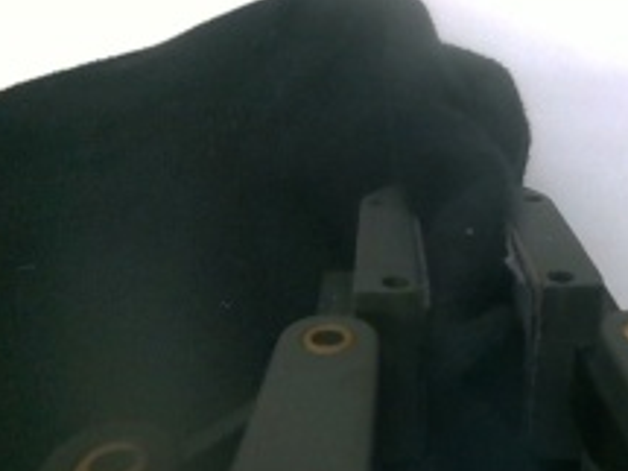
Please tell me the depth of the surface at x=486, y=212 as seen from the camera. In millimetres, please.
From the lens, the surface at x=486, y=212 is about 100 millimetres away.
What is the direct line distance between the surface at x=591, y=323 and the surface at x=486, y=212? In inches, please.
Going straight from the surface at x=591, y=323 to the surface at x=486, y=212 covers 1 inch.
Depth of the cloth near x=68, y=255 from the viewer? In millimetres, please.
The camera sees the cloth near x=68, y=255 at a depth of 179 millimetres.
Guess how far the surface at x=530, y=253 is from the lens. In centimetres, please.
The range from the camera to the surface at x=530, y=253 is 8 centimetres.
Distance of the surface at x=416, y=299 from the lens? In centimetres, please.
The distance from the camera to the surface at x=416, y=299 is 8 centimetres.
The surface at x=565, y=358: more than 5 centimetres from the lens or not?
Yes
